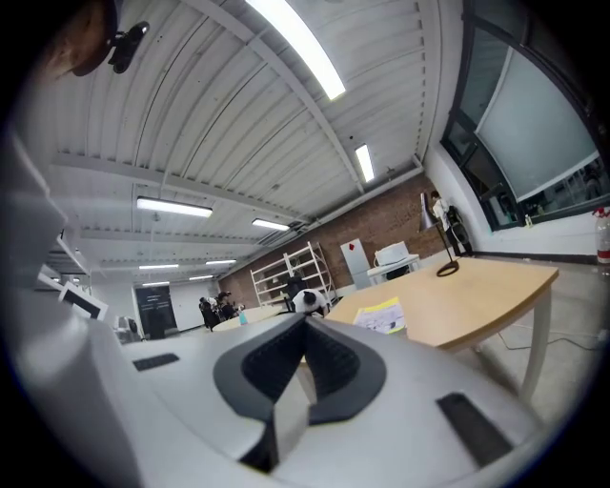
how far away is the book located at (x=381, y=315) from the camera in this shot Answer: 0.46 m
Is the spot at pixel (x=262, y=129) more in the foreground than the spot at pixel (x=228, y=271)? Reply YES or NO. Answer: YES
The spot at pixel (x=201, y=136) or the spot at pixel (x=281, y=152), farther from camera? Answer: the spot at pixel (x=281, y=152)
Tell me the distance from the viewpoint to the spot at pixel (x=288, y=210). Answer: 3.79 m
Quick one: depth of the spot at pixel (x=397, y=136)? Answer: 2.12 m
